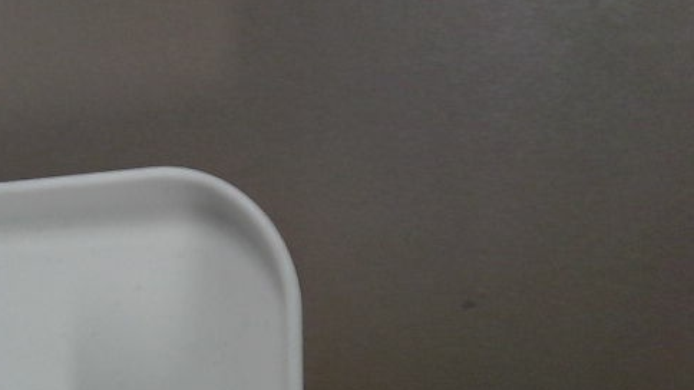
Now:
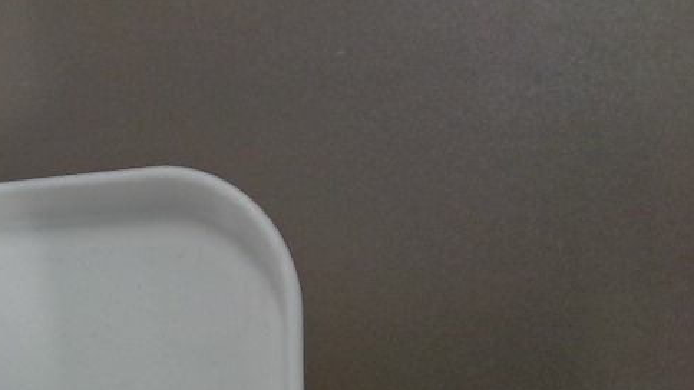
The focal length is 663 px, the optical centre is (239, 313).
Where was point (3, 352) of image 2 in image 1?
out of view
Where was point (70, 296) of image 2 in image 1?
out of view
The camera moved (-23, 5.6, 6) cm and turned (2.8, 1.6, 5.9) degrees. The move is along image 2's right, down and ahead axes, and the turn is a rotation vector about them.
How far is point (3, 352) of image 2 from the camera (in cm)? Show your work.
In image 1: out of view, so can't triangulate
Estimated depth: about 20.7 cm
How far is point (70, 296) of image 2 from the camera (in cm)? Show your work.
In image 1: out of view, so can't triangulate
Estimated depth: about 20.6 cm
